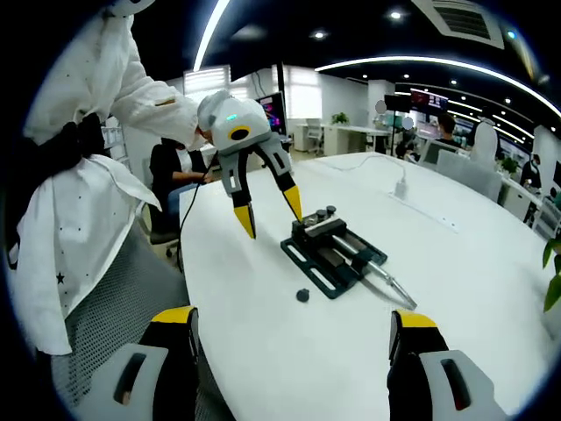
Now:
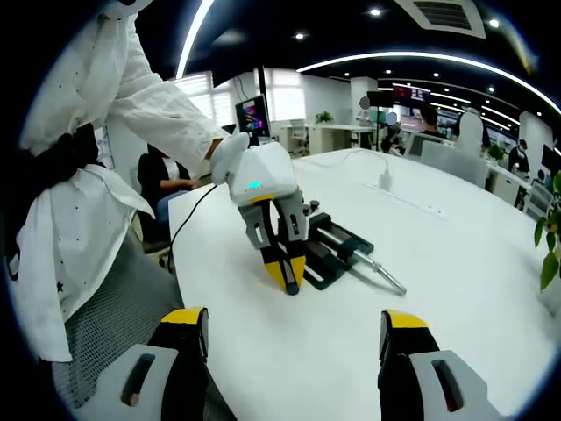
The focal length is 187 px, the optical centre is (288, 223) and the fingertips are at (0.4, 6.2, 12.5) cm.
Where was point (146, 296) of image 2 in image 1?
[150, 291]
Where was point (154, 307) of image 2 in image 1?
[158, 302]
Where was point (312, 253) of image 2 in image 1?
[326, 260]
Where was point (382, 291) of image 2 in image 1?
[394, 305]
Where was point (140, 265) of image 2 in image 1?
[145, 258]
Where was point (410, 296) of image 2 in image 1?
[420, 311]
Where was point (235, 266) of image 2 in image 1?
[244, 263]
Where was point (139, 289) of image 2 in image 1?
[143, 283]
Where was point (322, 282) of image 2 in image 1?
[333, 291]
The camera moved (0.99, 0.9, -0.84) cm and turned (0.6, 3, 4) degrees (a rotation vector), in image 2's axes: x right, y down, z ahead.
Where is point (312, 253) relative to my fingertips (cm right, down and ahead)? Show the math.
Match in image 1: (326, 260)
Lens distortion: small
Corrected for the turn = (326, 260) rotated by (-0.6, -3, -4) degrees = (319, 259)
Parallax in x = 319 − 312 = 7 px, too small to triangulate
Estimated depth ≈ 28.8 cm
Right of the camera = (x − centre x) × depth ÷ focal length = (312 − 288) × 28.8 ÷ 187 = 3.7 cm
Down from the camera = (y − centre y) × depth ÷ focal length = (253 − 223) × 28.8 ÷ 187 = 4.6 cm
Offset = (right, down, depth) − fingertips = (3.7, 4.6, 28.8) − (0.4, 6.2, 12.5) = (3.3, -1.6, 16.3) cm
If I closed now, would that point be between the fingertips? no
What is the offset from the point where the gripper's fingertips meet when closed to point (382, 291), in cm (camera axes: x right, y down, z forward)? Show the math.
Match in image 1: (394, 305)
Lens distortion: too large to triangulate
Estimated depth ≈ 23.4 cm
Right of the camera ≈ 13.7 cm
Down from the camera ≈ 10.0 cm
Offset = (right, down, depth) − fingertips = (13.7, 10.0, 23.4) − (0.4, 6.2, 12.5) = (13.3, 3.8, 10.9) cm
If I closed now, would that point be between the fingertips? no
